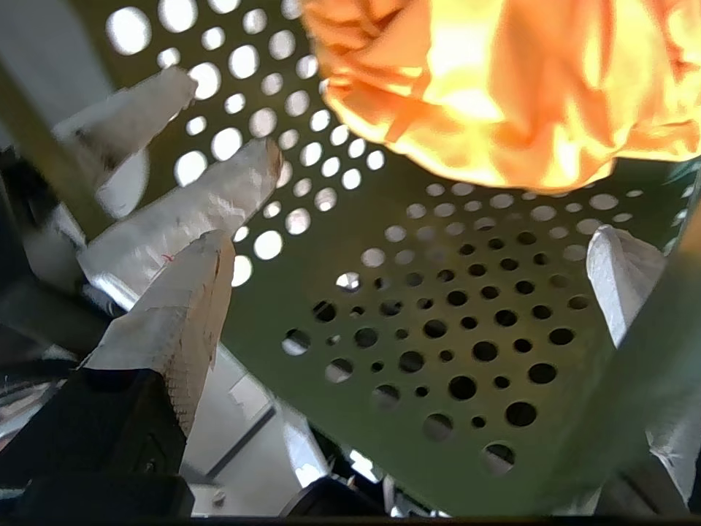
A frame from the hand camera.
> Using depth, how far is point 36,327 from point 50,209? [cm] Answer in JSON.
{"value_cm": 4.8}
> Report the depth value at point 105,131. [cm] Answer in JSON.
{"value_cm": 17.7}
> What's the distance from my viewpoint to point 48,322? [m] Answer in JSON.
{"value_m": 0.140}
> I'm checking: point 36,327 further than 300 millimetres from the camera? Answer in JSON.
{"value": false}
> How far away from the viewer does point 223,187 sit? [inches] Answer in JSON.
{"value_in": 7.0}
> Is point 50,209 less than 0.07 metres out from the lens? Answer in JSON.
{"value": false}
